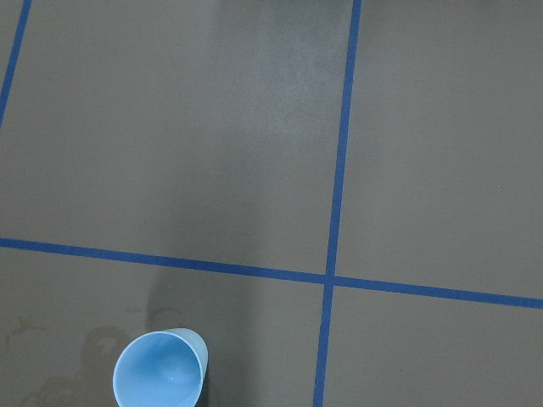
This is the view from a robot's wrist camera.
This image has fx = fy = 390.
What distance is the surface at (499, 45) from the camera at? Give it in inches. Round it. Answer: 18 in
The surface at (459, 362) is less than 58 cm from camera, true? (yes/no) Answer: yes
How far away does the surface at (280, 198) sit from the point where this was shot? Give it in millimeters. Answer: 434 mm
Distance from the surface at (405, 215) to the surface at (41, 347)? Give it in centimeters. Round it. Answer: 42 cm
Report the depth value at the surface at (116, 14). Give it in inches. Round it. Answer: 19 in
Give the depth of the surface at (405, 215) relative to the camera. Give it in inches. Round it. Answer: 17 in
